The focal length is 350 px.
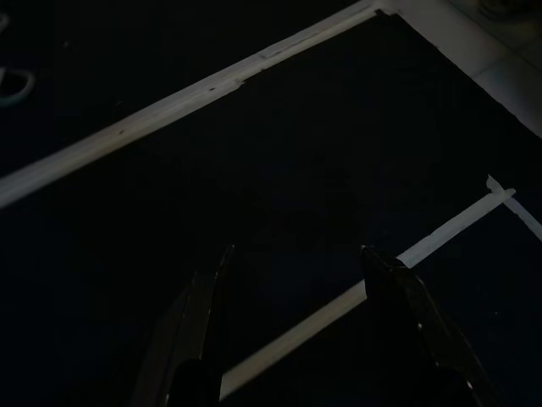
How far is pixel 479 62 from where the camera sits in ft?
2.902

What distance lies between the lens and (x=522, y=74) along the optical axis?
87.3 cm

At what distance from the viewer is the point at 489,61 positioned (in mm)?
886

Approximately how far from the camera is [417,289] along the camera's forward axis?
82 mm

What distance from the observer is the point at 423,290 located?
82 mm

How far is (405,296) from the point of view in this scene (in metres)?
0.081

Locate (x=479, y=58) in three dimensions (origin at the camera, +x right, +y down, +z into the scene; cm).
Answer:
(52.8, -37.1, 88.8)

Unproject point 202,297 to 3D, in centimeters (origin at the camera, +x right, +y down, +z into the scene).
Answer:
(-1.7, 2.2, 8.0)

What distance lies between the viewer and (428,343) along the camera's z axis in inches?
2.72

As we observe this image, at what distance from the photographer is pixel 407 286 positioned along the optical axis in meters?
0.083

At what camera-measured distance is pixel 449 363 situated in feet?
0.215

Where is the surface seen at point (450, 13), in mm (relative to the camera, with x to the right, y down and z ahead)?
(484, -518, 947)
